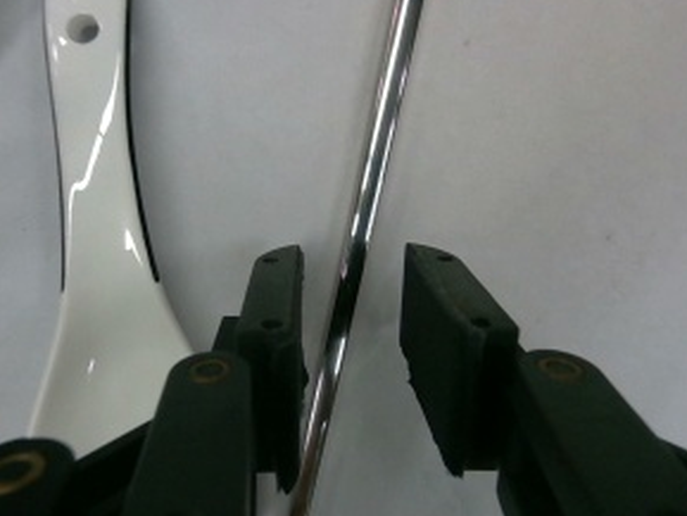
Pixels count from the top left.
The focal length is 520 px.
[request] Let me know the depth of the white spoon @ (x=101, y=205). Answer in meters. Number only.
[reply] 0.100
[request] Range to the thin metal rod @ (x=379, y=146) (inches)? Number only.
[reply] 4.6
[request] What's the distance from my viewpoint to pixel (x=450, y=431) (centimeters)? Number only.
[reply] 7.7
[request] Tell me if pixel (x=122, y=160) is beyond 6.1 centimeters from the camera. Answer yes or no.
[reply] yes
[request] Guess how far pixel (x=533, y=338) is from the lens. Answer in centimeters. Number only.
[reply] 12.5
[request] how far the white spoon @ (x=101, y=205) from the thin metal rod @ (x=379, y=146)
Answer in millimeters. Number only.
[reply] 61
